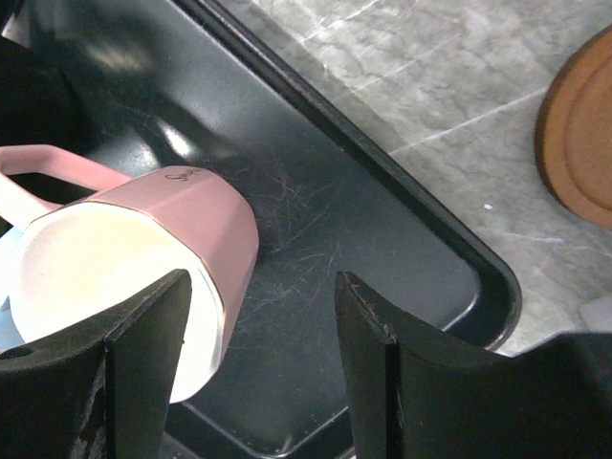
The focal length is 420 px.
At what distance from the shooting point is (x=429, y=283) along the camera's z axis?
0.255m

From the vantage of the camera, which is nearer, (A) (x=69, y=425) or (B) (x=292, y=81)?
(A) (x=69, y=425)

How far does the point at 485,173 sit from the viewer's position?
0.233m

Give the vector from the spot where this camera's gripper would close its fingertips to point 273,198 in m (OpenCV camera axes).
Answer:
(-0.003, -0.036, 0.095)

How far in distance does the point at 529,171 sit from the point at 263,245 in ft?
0.505

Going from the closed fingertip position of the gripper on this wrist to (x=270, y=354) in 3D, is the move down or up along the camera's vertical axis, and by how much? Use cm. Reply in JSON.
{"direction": "down", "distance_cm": 6.7}

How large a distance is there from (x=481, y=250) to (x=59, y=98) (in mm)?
238

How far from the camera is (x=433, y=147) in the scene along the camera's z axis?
0.230 meters

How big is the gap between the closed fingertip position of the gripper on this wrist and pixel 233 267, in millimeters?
20

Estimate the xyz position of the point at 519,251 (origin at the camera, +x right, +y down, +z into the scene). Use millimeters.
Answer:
(123, 13, 247)

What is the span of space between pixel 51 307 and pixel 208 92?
0.135 meters

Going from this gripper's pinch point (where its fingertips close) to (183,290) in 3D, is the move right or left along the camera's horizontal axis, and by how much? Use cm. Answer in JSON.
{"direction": "left", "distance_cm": 2.5}

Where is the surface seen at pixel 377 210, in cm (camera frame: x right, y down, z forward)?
(4.0, -1.1, 24.2)

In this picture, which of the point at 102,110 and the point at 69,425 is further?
the point at 102,110

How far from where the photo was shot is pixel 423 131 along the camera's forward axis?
22.7 cm

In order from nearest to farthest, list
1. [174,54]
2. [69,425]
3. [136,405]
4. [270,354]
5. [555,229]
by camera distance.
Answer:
[69,425] < [136,405] < [174,54] < [555,229] < [270,354]

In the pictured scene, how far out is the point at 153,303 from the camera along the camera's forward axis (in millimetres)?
105

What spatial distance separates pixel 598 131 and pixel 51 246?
0.830ft

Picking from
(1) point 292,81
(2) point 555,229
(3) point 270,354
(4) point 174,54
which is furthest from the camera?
(3) point 270,354

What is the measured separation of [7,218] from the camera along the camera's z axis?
0.486 feet

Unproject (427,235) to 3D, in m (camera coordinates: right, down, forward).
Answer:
(0.070, 0.004, 0.245)

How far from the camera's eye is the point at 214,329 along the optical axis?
14.3 centimetres

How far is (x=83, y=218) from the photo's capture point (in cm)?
13.7

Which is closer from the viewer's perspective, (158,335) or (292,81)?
(158,335)

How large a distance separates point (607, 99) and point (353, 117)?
0.122m

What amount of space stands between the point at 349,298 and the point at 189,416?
24.0 centimetres

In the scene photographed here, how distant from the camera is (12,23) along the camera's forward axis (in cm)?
21.8
